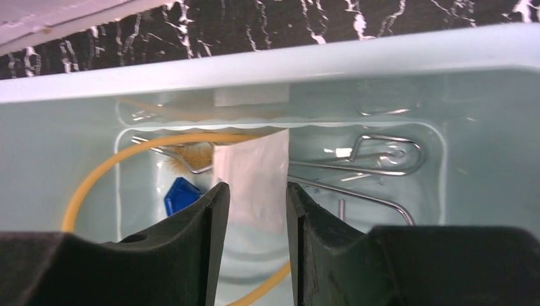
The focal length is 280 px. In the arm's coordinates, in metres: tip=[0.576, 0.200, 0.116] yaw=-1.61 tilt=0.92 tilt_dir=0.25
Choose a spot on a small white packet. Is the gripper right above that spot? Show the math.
Small white packet: at (252, 160)
Where the gripper would land: (281, 180)
Error right in the image ≈ -0.023 m
Error up in the image ≈ 0.014 m
Image right, in the arm's axes = (cos(yaw), sin(yaw)) = (cos(-1.61), sin(-1.61)) = (-0.039, -0.999)
Image up, in the arm's axes = (-sin(yaw), cos(yaw)) = (0.999, -0.039)
Move = error right × image right + error up × image up = -0.023 × (-0.039, -0.999) + 0.014 × (0.999, -0.039) = (0.015, 0.022) m
Target = tip + move = (0.576, 0.200) + (0.015, 0.022) = (0.591, 0.222) m
Length of the move = √(0.015² + 0.022²) = 0.027 m
Lined up (within 0.02 m)? 0.027 ≥ 0.02, so no
